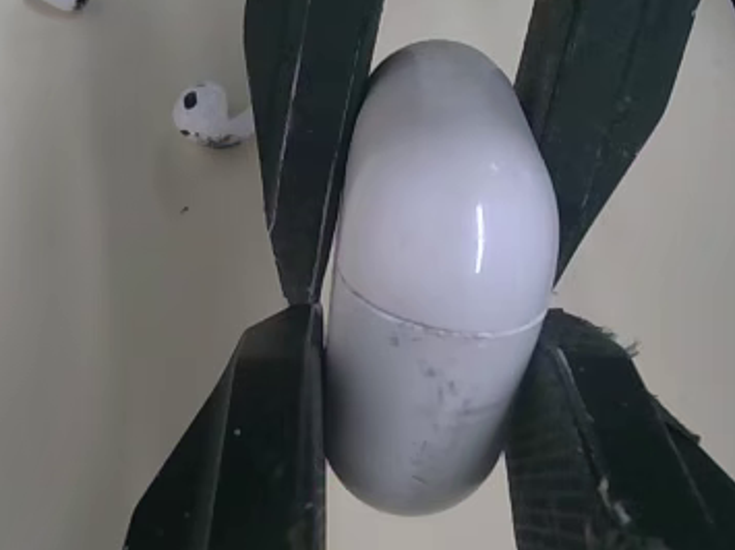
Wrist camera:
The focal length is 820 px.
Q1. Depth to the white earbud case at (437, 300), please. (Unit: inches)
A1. about 2.7 in

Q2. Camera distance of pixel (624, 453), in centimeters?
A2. about 6.6 cm

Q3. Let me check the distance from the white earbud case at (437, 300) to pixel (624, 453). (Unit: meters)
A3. about 0.019 m

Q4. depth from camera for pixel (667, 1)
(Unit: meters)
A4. about 0.088 m

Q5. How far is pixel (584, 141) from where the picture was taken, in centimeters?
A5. about 9.0 cm

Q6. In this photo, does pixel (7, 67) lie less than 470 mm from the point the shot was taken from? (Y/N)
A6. Y

